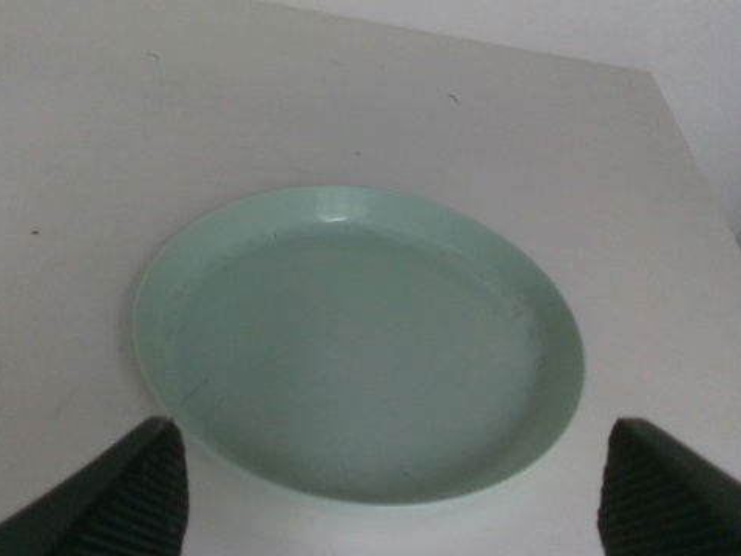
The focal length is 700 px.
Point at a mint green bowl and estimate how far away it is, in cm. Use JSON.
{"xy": [357, 332], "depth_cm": 31.6}
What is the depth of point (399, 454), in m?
0.27
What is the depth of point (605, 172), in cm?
46.4
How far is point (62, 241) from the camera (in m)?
0.33
